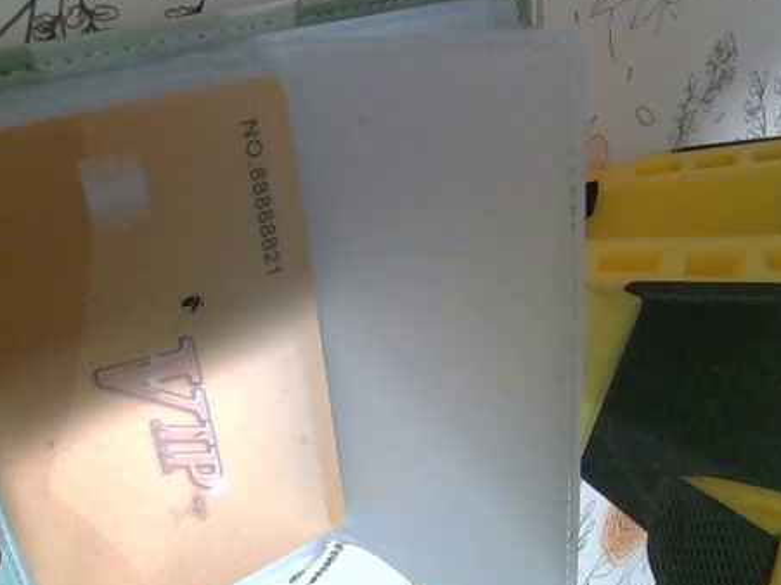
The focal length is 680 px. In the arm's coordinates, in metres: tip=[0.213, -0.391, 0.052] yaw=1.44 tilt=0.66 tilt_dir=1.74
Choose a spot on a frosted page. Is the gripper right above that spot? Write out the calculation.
Frosted page: pixel (459, 336)
Where the gripper would land: (245, 451)
Error right in the picture ~ 0.016 m
Error up in the picture ~ 0.025 m
Picture right, in the arm's axes = (cos(yaw), sin(yaw)) = (cos(1.44), sin(1.44)) = (0.130, 0.991)
Picture up, in the arm's axes = (-sin(yaw), cos(yaw)) = (-0.991, 0.130)
Move = error right * picture right + error up * picture up = 0.016 * (0.130, 0.991) + 0.025 * (-0.991, 0.130) = (-0.023, 0.019) m
Target = tip + move = (0.213, -0.391) + (-0.023, 0.019) = (0.190, -0.372) m
Distance to move = sqrt((-0.023)**2 + 0.019**2) = 0.030 m
Lined up (within 0.02 m)? 0.030 >= 0.02, so no
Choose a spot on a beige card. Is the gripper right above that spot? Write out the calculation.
Beige card: pixel (122, 371)
Where the gripper would land: (245, 451)
Error right in the picture ~ -0.020 m
Error up in the picture ~ 0.020 m
Picture right, in the arm's axes = (cos(yaw), sin(yaw)) = (cos(1.44), sin(1.44)) = (0.130, 0.991)
Picture up, in the arm's axes = (-sin(yaw), cos(yaw)) = (-0.991, 0.130)
Move = error right * picture right + error up * picture up = -0.020 * (0.130, 0.991) + 0.020 * (-0.991, 0.130) = (-0.022, -0.017) m
Target = tip + move = (0.213, -0.391) + (-0.022, -0.017) = (0.191, -0.408) m
Distance to move = sqrt((-0.022)**2 + (-0.017)**2) = 0.028 m
Lined up (within 0.02 m)? 0.028 >= 0.02, so no
